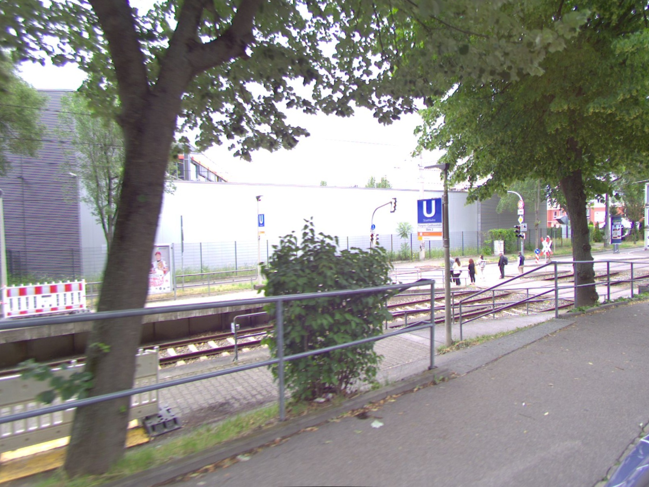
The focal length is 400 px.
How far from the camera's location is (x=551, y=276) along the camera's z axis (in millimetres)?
25183

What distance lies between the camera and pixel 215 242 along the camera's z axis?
105ft

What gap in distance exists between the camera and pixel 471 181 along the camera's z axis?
9517 millimetres

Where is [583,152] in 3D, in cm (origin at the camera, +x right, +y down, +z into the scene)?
(590, -198, 904)

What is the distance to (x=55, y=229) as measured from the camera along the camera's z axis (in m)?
26.7

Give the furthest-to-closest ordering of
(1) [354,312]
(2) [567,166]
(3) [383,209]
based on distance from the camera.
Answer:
1. (3) [383,209]
2. (1) [354,312]
3. (2) [567,166]

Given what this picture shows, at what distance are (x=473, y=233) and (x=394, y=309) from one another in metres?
34.2

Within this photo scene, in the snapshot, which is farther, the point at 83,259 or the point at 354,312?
the point at 83,259

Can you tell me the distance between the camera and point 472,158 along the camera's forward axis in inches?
312

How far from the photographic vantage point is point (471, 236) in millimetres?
48054

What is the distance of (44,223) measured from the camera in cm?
2662

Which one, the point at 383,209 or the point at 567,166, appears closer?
the point at 567,166

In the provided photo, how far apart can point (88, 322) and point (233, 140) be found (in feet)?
30.1

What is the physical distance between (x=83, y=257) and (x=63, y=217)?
2774 mm

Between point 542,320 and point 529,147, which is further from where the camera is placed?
point 542,320

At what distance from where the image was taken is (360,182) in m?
42.4

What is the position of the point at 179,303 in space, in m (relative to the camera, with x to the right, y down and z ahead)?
(-5.14, 2.05, 14.42)

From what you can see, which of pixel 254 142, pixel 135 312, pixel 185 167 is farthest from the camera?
pixel 185 167

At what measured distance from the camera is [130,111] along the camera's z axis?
3.13 meters

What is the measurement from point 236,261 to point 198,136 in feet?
88.9

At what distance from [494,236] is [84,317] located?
41797mm

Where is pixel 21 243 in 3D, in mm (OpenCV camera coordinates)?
(-19754, 5, 26534)

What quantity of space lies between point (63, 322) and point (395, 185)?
36.2m
